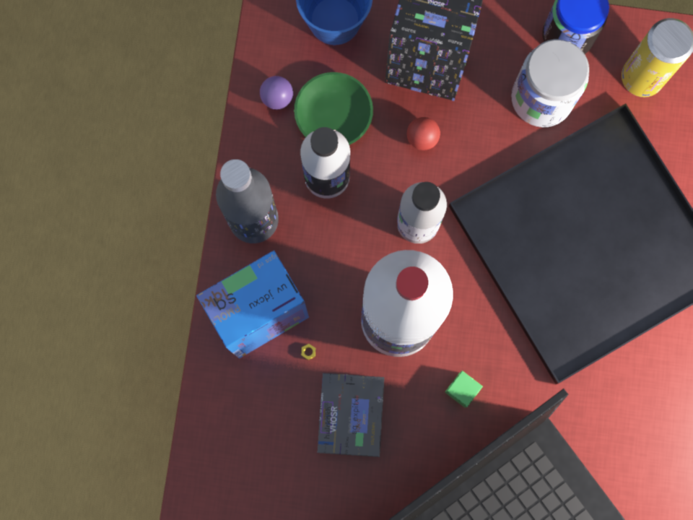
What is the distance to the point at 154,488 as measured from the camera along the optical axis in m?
2.14

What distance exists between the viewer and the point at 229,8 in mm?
2287

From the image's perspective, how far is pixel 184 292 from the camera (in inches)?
86.41

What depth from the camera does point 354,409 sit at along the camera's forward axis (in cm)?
133.4

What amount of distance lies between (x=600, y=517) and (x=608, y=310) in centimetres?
24.1

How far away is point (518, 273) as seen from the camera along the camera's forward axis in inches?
54.44

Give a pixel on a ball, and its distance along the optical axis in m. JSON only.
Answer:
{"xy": [423, 133], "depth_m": 1.374}

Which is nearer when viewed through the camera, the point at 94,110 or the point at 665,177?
the point at 665,177

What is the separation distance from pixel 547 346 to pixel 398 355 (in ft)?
0.58

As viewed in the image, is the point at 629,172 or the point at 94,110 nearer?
the point at 629,172

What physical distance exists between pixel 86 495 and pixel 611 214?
119.2 centimetres

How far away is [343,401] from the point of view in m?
1.33

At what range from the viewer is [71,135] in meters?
2.25

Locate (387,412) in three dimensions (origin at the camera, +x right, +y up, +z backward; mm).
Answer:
(48, -179, -1359)

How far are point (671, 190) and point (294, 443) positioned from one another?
1.790 ft

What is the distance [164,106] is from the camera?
225.4 centimetres

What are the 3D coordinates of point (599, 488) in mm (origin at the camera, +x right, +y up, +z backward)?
(291, -263, -1333)

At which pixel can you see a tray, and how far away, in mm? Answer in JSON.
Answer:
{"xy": [585, 242], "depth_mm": 1389}

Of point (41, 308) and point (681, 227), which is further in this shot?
point (41, 308)
